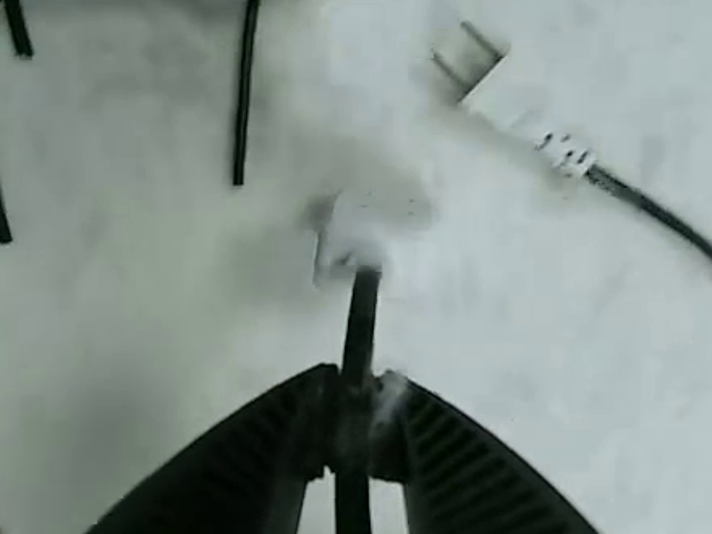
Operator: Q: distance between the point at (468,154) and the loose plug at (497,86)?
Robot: 0.8 inches
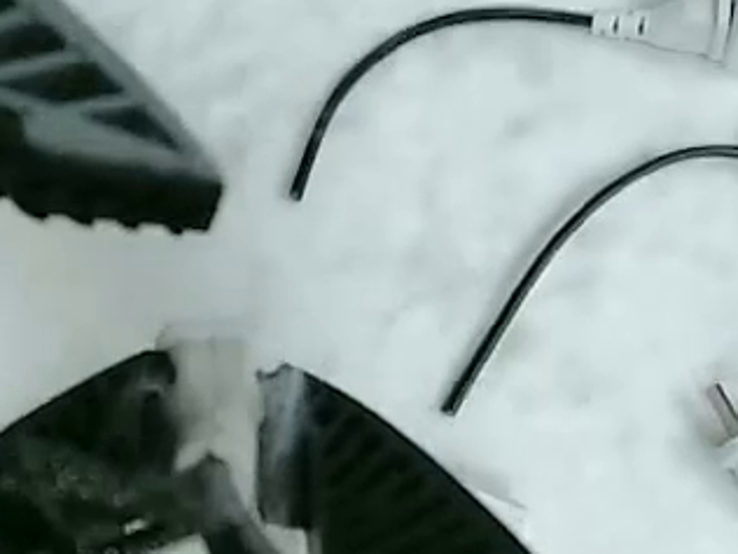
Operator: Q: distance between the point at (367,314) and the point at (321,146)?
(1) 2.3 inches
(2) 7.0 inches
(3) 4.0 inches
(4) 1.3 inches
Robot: (1) 2.3 inches
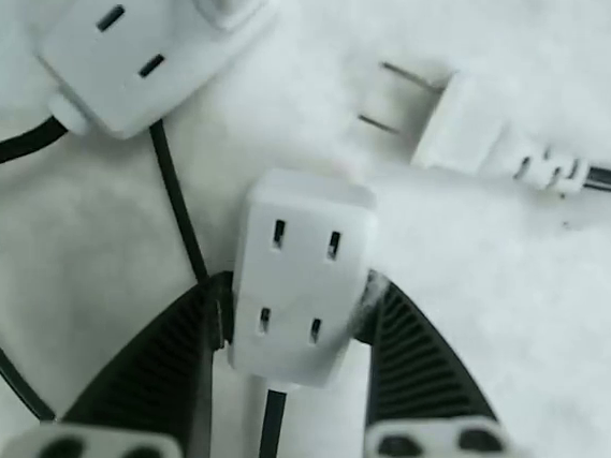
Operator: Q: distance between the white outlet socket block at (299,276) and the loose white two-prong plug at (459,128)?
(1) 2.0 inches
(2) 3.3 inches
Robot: (1) 2.0 inches
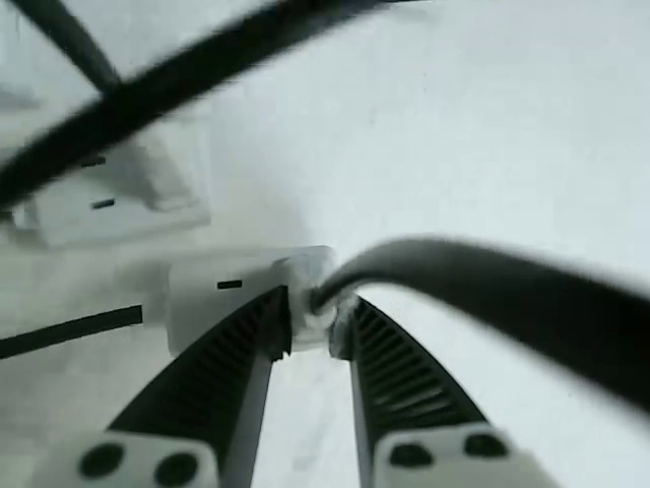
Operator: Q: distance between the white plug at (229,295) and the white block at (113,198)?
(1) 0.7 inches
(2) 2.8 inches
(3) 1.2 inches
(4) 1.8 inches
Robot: (4) 1.8 inches
